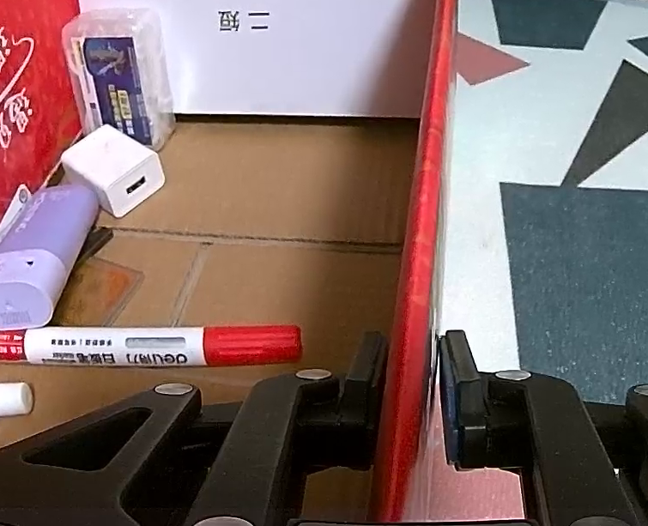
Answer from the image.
In this image, pixel (208,146) is behind pixel (187,333) by roughly 10.0 centimeters.
The estimated depth of pixel (629,423) from the camera is 8.2 centimeters.
From the lens, pixel (460,180) is about 33.4 centimeters away.
The direct distance between pixel (233,353) and pixel (100,185) works out to 12.0 centimeters.
